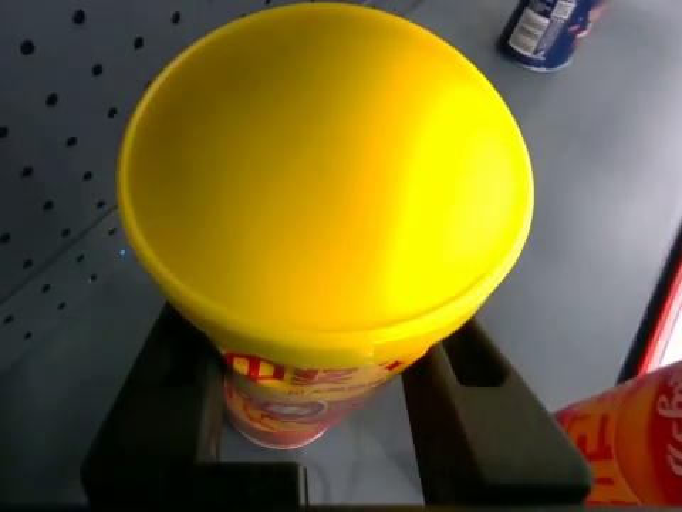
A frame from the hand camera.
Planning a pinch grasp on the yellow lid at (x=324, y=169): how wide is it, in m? roughly 0.060 m
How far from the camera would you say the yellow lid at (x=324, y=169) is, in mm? roughly 66 mm
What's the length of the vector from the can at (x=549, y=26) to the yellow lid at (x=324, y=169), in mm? roughly 425 mm
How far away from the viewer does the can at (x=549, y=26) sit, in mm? roughly 379 mm
